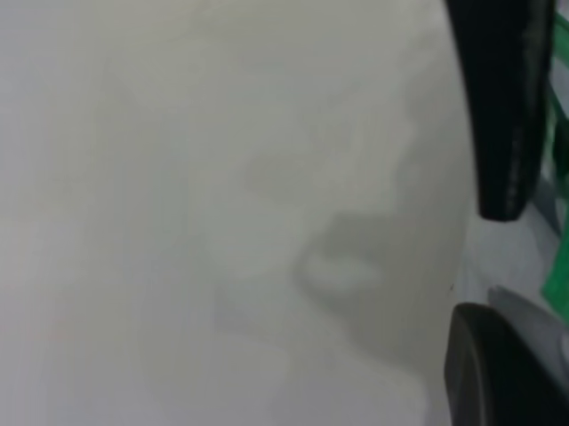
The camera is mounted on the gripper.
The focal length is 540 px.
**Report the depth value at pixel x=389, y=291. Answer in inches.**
Pixel x=389, y=291 sits about 11.4 in away.

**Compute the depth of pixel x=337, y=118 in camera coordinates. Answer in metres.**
0.355 m or so.

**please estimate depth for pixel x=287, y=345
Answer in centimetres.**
That's 29.1 cm.

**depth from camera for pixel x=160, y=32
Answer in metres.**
Roughly 0.443 m.

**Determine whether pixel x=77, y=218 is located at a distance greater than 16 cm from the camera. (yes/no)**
yes

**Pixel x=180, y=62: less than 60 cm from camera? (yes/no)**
yes

